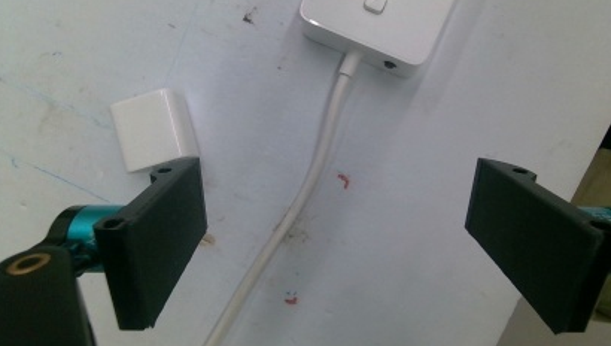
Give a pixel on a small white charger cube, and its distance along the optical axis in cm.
column 152, row 129, 22 centimetres
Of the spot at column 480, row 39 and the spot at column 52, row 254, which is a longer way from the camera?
spot at column 480, row 39
